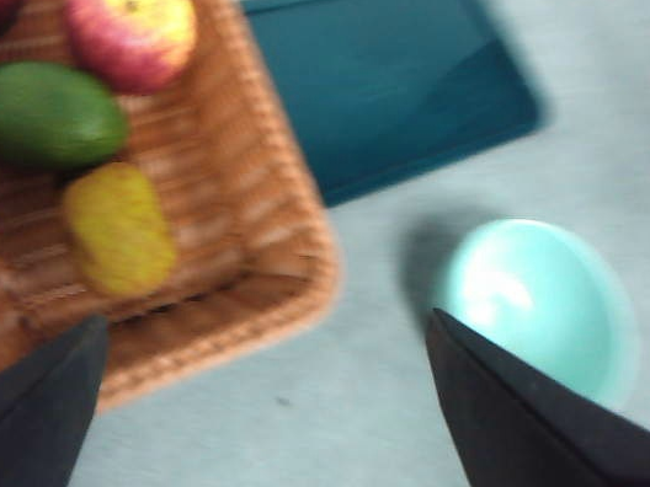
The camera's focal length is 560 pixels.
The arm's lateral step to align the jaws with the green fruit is 11.6 centimetres to the left.
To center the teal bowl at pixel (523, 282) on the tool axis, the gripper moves 18.3 centimetres to the right and 13.1 centimetres down.
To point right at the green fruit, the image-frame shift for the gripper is up.
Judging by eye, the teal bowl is 40.5 centimetres from the camera.
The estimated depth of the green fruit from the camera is 28.2 centimetres.
